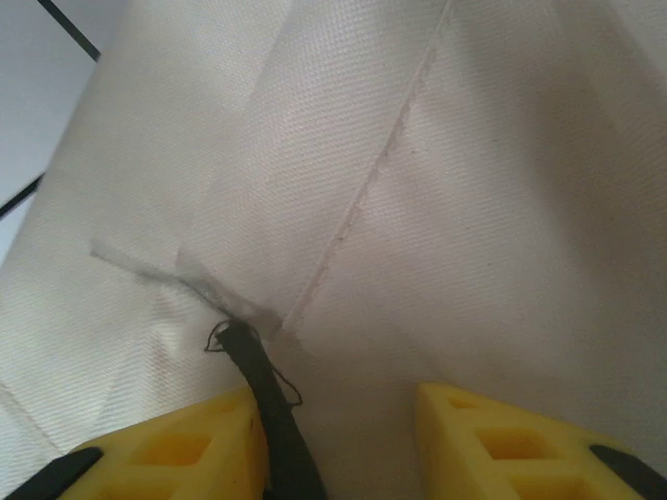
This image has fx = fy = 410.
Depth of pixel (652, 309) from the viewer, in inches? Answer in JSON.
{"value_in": 4.1}

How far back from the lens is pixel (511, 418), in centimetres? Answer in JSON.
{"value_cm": 7.2}

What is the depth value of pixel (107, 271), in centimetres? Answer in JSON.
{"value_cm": 11.0}

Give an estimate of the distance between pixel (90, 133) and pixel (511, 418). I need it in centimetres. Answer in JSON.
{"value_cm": 12.2}

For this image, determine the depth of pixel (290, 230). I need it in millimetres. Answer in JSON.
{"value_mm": 103}

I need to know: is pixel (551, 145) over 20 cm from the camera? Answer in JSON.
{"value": false}

